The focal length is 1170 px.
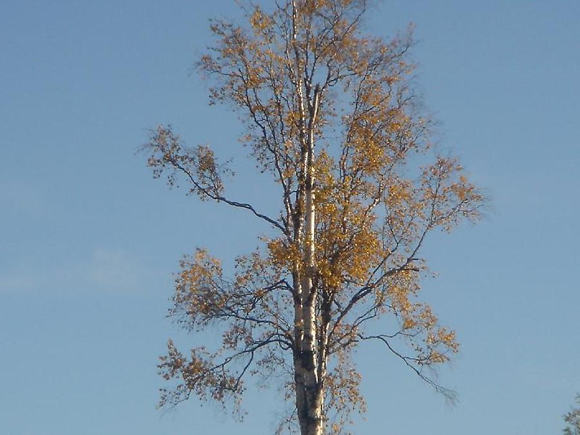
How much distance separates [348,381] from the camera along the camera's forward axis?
87.7 ft

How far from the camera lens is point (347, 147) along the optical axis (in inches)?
1043

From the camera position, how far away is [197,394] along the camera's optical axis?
82.5 ft

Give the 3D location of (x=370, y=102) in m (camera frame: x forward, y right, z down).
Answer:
(26.92, 1.84, -2.63)

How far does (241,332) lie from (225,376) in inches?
40.1

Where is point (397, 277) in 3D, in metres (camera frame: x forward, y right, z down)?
(26.00, 2.38, 1.33)

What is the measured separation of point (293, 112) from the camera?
2670 cm

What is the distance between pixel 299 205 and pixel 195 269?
106 inches

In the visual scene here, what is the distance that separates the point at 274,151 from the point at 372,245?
3220 mm

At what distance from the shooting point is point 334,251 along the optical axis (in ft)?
83.3

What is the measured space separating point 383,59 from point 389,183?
9.69 ft

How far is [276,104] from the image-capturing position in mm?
26906

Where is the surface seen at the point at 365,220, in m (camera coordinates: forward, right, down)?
(25.88, 1.66, 0.07)

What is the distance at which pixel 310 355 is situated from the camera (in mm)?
24609

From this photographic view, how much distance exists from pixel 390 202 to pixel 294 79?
360cm

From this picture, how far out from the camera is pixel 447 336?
25672mm

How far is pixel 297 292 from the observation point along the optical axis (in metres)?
25.2

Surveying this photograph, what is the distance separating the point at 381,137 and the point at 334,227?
259cm
